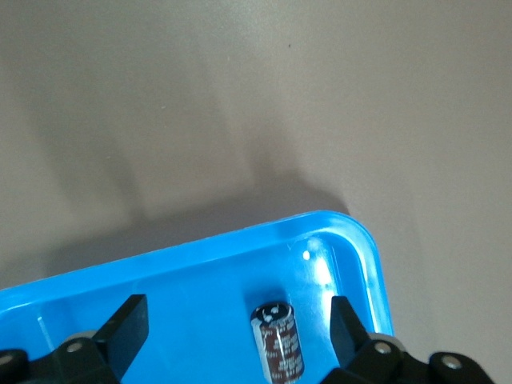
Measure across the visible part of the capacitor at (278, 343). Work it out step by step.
Physical size: about 2.8 cm
Endpoints: (258, 347), (299, 339)
Size in pixels = sqrt((299 - 258)^2 + (347 - 339)^2) = 42 px
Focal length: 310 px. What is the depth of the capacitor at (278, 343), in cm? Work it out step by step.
Distance = focal length * physical size / size in pixels = 310 * 2.8 / 42 = 20.7 cm
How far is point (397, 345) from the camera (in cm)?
10.7
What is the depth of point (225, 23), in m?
0.19
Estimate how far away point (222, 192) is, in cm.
21.1
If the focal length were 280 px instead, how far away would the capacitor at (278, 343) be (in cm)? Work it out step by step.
Distance = focal length * physical size / size in pixels = 280 * 2.8 / 42 = 18.7 cm
